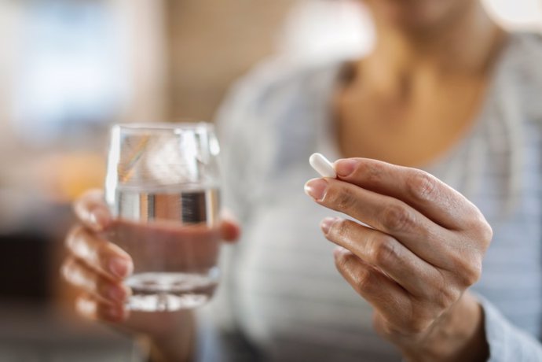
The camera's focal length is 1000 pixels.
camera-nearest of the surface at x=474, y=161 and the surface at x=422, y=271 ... the surface at x=422, y=271
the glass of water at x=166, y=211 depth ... 57.5 cm
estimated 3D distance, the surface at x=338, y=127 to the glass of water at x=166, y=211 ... 31.7 cm
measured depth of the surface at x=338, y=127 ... 86.2 cm
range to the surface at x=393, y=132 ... 82.9 cm
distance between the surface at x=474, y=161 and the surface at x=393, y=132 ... 10.2 cm
